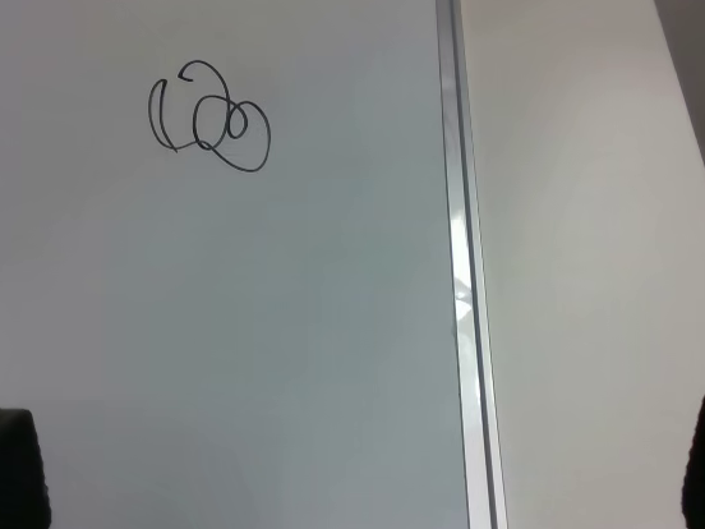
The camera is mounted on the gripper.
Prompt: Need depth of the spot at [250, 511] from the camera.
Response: 35 centimetres

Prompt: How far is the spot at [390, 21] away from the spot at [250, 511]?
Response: 34 centimetres

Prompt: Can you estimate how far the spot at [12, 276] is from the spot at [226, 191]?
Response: 12 centimetres

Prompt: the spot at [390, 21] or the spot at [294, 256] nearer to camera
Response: the spot at [294, 256]

